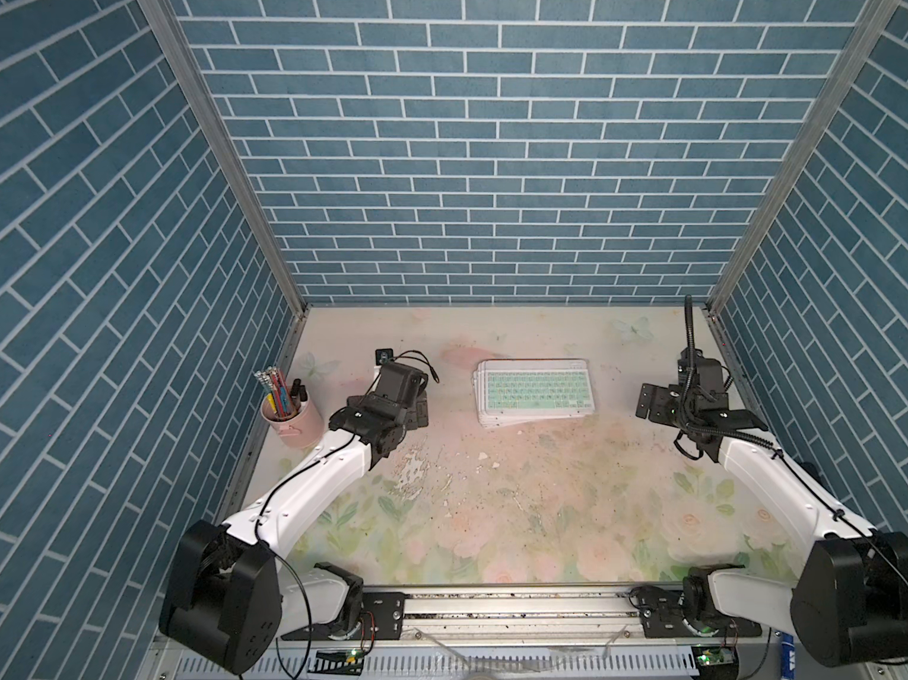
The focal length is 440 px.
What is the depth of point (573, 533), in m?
0.85
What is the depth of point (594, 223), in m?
1.05
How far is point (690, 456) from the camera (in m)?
0.70
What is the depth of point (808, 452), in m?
0.92
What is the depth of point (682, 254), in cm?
114.6
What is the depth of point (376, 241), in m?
1.11
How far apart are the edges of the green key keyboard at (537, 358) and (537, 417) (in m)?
0.15
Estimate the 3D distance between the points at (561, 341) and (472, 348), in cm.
24.0
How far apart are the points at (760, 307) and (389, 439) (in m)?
0.96
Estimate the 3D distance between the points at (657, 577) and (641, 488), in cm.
16.6
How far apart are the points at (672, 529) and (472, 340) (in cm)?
62.6
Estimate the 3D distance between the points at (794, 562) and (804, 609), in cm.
46.7
